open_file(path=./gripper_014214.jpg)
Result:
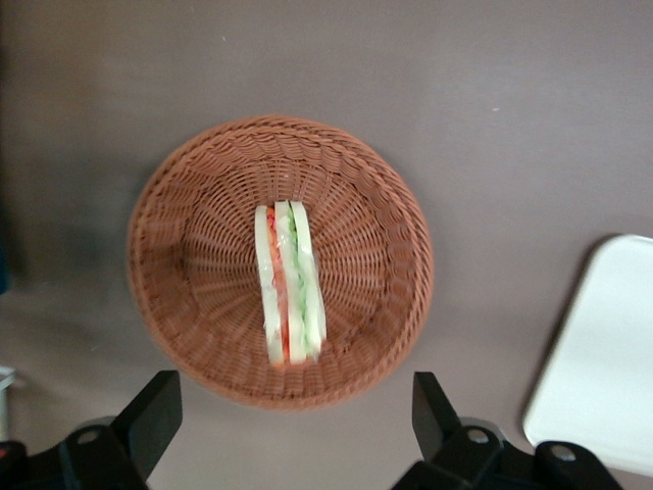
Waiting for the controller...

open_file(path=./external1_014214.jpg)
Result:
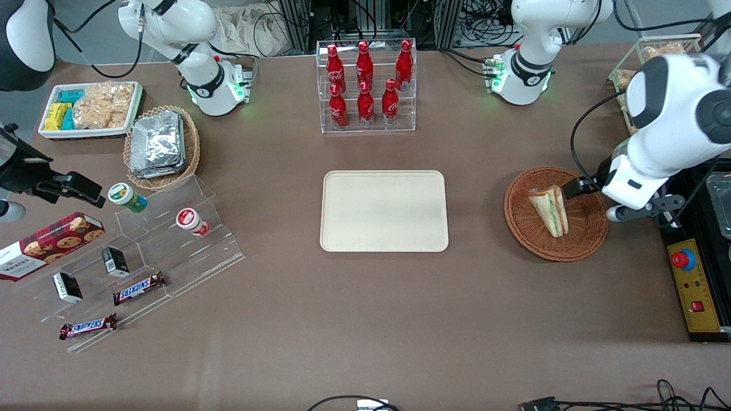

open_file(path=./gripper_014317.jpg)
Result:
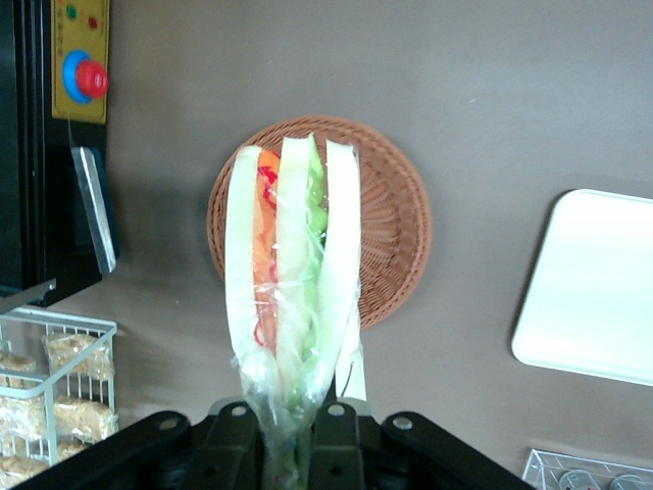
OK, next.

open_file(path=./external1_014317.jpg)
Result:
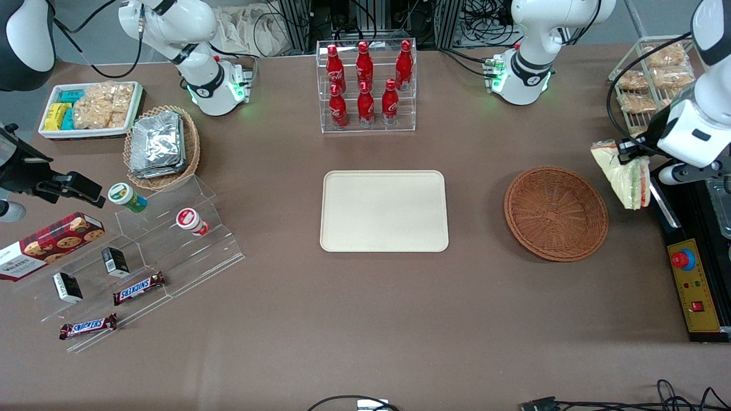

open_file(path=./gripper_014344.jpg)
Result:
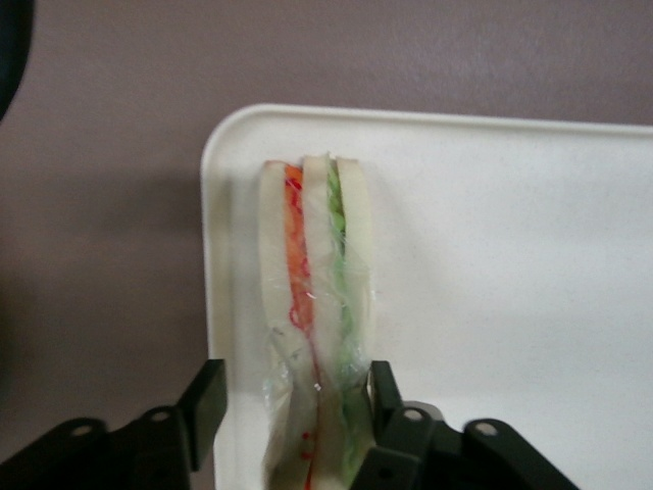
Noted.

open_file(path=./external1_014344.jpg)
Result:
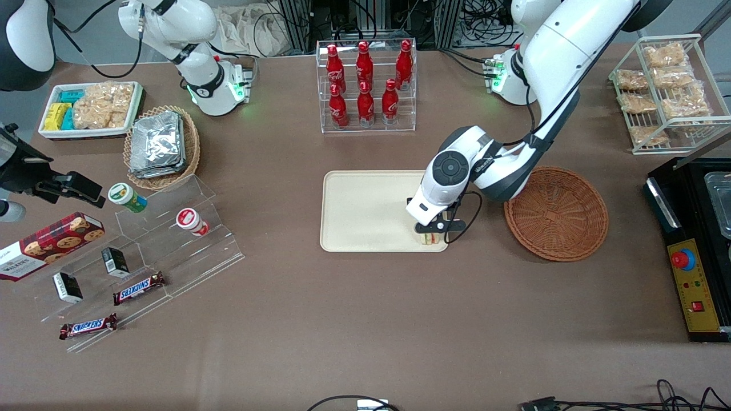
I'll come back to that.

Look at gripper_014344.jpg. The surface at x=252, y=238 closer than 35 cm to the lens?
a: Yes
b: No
a
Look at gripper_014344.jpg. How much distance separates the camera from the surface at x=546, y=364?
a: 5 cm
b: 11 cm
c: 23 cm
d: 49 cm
c
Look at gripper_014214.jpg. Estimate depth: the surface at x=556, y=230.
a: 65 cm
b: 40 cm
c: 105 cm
b
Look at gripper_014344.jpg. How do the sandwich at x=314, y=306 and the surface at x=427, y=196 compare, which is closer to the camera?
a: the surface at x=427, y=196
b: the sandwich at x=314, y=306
b
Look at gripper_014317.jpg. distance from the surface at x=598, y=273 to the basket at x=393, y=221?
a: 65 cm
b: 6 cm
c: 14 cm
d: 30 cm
d
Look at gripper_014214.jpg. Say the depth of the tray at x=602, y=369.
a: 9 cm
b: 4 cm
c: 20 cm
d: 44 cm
d
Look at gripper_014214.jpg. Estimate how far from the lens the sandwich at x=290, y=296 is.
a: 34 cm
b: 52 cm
a
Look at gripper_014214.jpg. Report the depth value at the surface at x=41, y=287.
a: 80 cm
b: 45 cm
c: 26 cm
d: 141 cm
b
